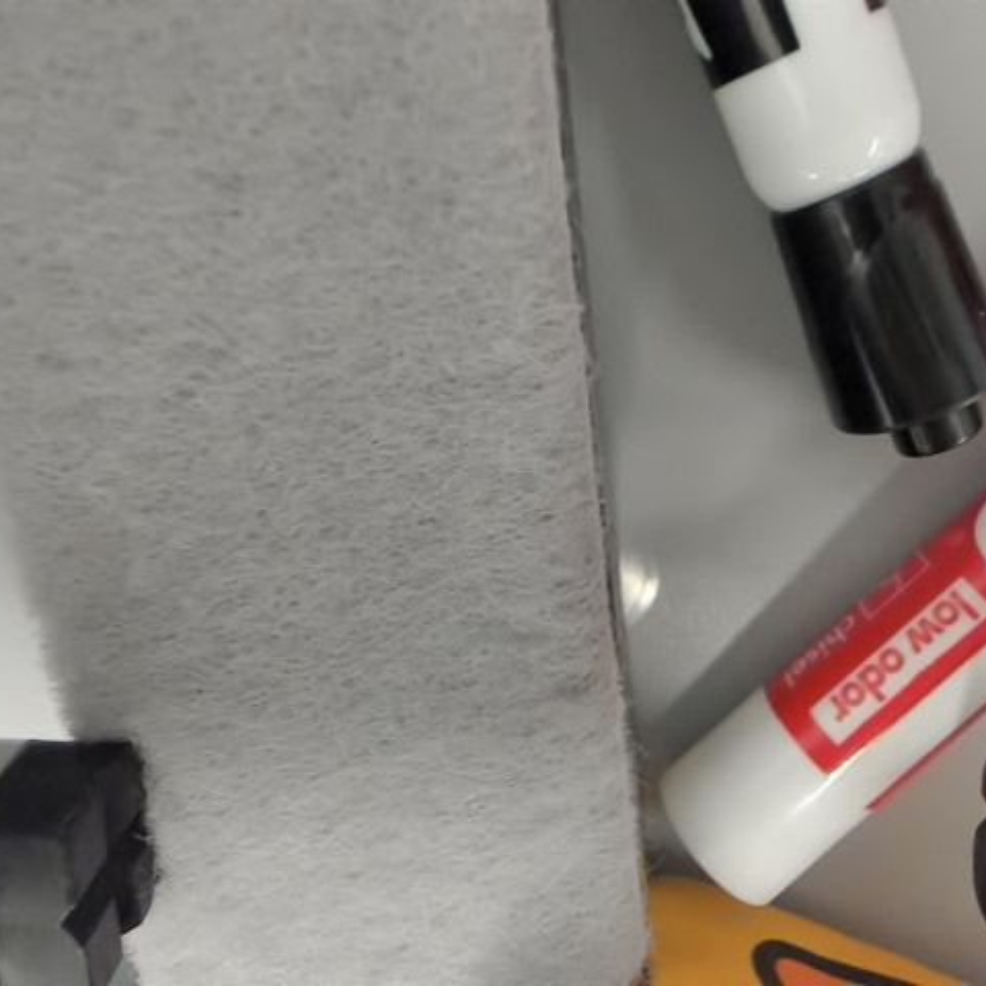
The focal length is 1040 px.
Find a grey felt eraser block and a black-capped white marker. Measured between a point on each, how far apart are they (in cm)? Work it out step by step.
Grey felt eraser block: at (292, 473), depth ≈ 9.0 cm
Black-capped white marker: at (857, 187), depth ≈ 9.7 cm
Difference across the image ≈ 5.7 cm
Depth difference = 9.7 - 9.0 = 0.7 cm
Straight-line distance = √(difference across the image² + depth difference²) = √(5.7² + 0.7²) = 5.7 cm
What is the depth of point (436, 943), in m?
0.10
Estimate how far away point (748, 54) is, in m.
0.09
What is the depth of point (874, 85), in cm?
9.5
